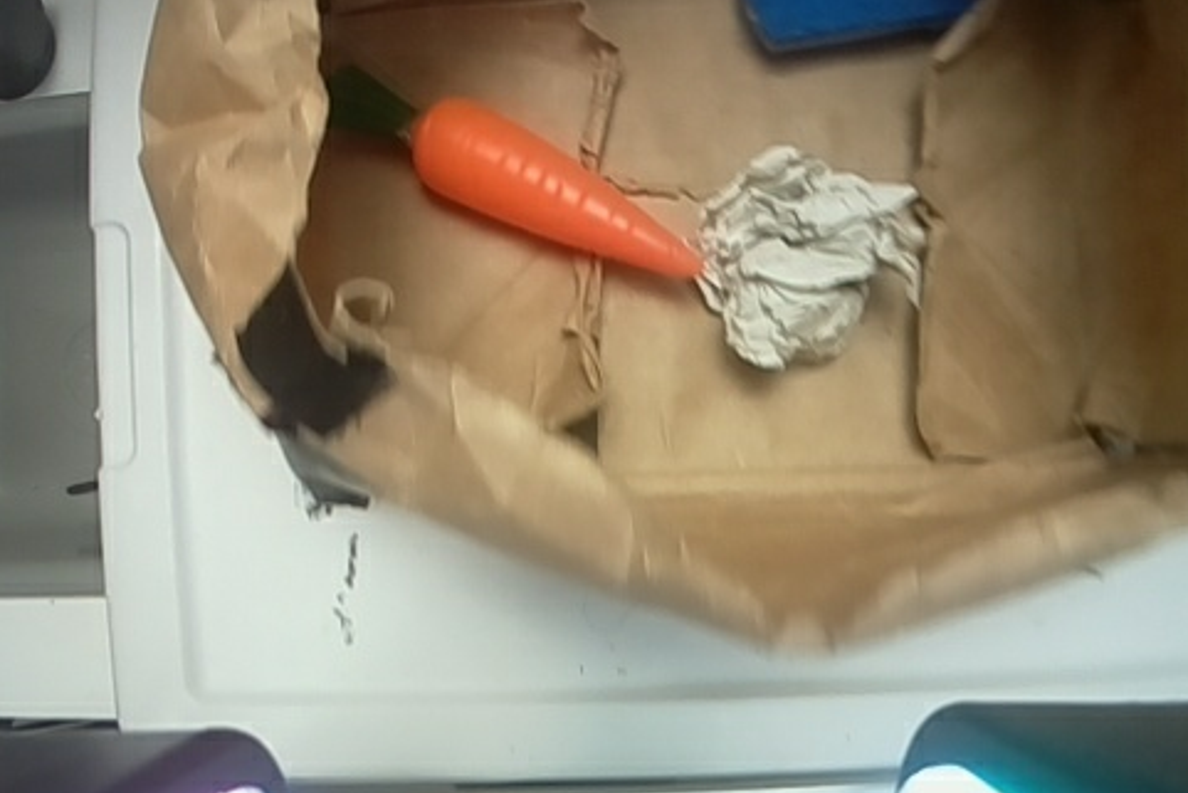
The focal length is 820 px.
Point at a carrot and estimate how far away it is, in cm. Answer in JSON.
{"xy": [477, 156], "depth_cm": 24.2}
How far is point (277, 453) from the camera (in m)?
0.27
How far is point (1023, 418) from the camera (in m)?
0.25
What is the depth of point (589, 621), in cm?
26.7
